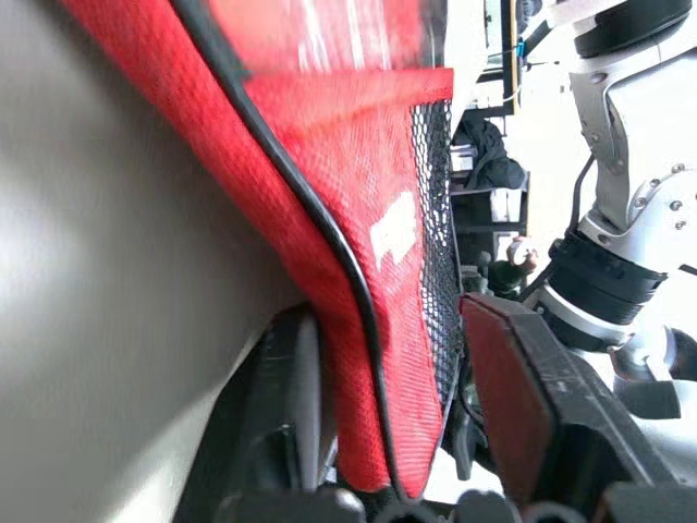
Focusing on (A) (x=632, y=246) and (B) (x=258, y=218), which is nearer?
(B) (x=258, y=218)

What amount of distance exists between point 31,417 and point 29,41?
0.059 m

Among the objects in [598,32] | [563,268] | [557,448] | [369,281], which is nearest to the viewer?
[557,448]

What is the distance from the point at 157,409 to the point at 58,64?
0.214ft

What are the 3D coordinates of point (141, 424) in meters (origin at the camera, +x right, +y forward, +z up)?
(-0.042, 0.086, -0.033)

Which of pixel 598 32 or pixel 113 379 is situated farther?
pixel 598 32

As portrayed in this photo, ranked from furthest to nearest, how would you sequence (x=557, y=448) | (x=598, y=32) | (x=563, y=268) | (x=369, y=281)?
(x=563, y=268) → (x=598, y=32) → (x=369, y=281) → (x=557, y=448)

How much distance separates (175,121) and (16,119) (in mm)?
23

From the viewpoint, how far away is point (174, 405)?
0.299ft

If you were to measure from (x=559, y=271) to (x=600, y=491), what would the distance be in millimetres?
228

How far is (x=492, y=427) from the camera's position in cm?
8.2

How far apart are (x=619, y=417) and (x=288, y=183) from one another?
6.2 cm

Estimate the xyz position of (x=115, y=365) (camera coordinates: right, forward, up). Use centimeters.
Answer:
(-4.4, 8.0, -1.9)

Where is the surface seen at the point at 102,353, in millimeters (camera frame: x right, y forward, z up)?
(-45, 78, -17)

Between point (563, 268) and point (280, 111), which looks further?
point (563, 268)

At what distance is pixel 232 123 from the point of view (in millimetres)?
64

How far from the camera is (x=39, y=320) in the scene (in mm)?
70

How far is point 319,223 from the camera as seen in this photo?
0.073 meters

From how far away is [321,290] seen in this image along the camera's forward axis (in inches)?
3.20

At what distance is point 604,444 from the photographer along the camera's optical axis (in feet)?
0.200

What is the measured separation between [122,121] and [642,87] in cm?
22.1

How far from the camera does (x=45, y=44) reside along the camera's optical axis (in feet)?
0.211

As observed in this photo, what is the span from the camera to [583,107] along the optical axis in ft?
0.723
